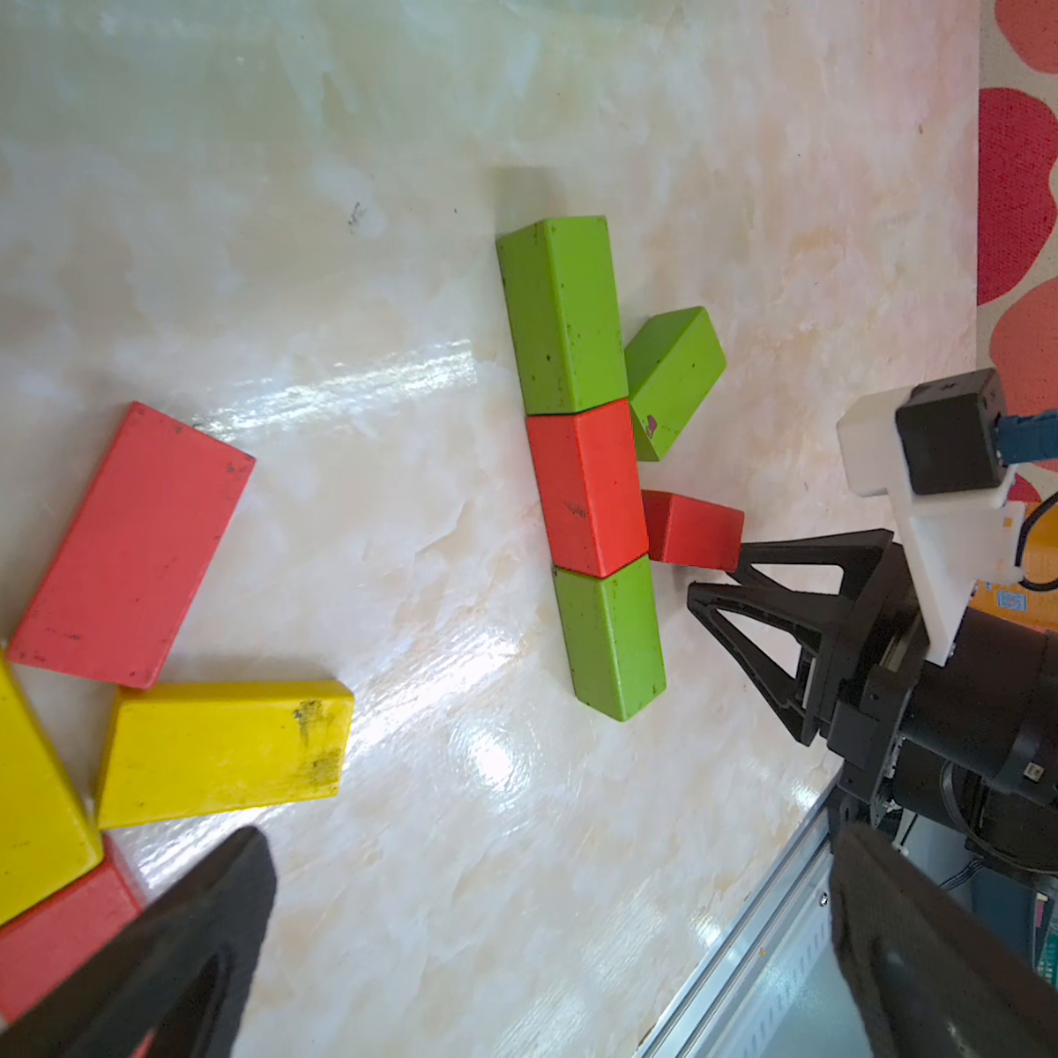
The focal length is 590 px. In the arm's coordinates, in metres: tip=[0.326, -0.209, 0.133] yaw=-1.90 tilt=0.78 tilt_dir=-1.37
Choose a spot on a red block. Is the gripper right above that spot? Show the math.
Red block: pixel (100, 626)
Where the gripper would land: (310, 659)
Error right in the picture: about -0.052 m
Error up in the picture: about 0.022 m
Picture right, in the arm's axes = (cos(yaw), sin(yaw)) = (cos(-1.90), sin(-1.90)) = (-0.323, -0.946)
Picture up, in the arm's axes = (-sin(yaw), cos(yaw)) = (0.946, -0.323)
Move = error right * picture right + error up * picture up = -0.052 * (-0.323, -0.946) + 0.022 * (0.946, -0.323) = (0.038, 0.042) m
New position = tip + move = (0.326, -0.209) + (0.038, 0.042) = (0.364, -0.167) m
Distance to move = sqrt(0.038^2 + 0.042^2) = 0.057 m
Lined up (within 0.02 m)? 0.057 >= 0.02, so no
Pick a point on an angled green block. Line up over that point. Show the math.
Angled green block: pixel (676, 361)
Where the gripper would land: (310, 659)
Error right in the picture: about 0.141 m
Error up in the picture: about 0.096 m
Picture right, in the arm's axes = (cos(yaw), sin(yaw)) = (cos(-1.90), sin(-1.90)) = (-0.323, -0.946)
Picture up, in the arm's axes = (-sin(yaw), cos(yaw)) = (0.946, -0.323)
Move = error right * picture right + error up * picture up = 0.141 * (-0.323, -0.946) + 0.096 * (0.946, -0.323) = (0.045, -0.164) m
New position = tip + move = (0.326, -0.209) + (0.045, -0.164) = (0.371, -0.373) m
Distance to move = sqrt(0.045^2 + (-0.164)^2) = 0.170 m
Lined up already (within 0.02 m)? 0.170 >= 0.02, so no
